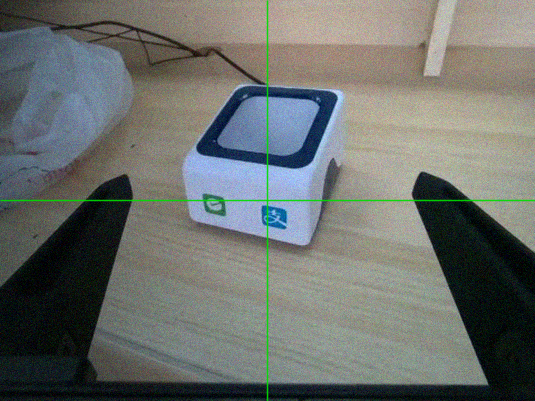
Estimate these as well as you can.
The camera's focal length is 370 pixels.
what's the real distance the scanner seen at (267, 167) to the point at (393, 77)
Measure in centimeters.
Approximately 29.4 centimeters.
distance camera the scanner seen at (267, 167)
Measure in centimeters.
Approximately 24.4 centimeters.
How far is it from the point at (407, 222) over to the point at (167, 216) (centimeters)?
Approximately 19.1 centimeters.
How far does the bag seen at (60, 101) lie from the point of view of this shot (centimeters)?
Approximately 38.3 centimeters.
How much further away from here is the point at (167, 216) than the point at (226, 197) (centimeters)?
Approximately 4.2 centimeters.
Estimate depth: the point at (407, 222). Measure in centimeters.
Approximately 28.0 centimeters.
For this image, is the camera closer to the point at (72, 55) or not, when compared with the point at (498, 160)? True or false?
False.
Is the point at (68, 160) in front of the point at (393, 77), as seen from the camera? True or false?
True.
